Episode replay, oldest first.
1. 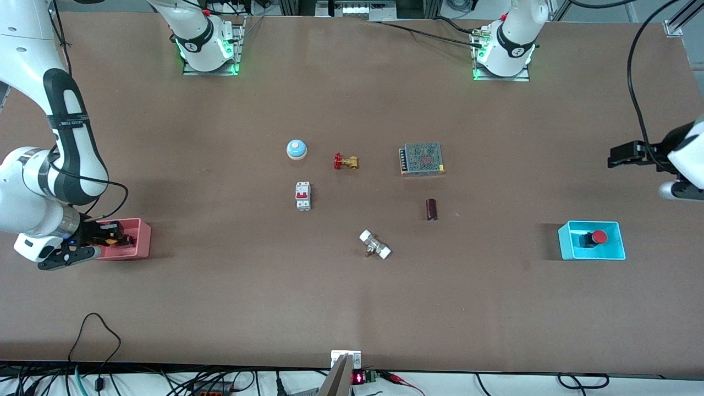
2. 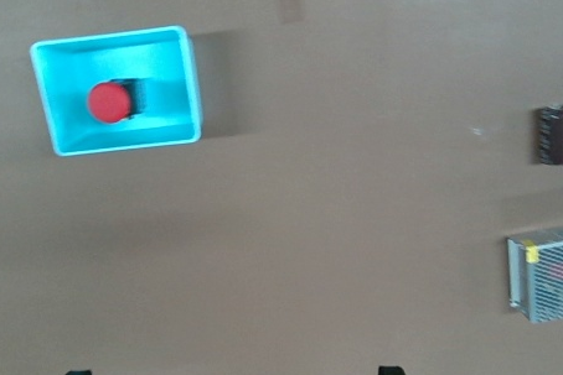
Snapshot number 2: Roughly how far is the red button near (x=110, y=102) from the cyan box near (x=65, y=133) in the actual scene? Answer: Roughly 7.4cm in a straight line.
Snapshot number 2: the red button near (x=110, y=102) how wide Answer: Just about 3.9cm.
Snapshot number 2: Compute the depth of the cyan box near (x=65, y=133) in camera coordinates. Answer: Its depth is about 48.4cm.
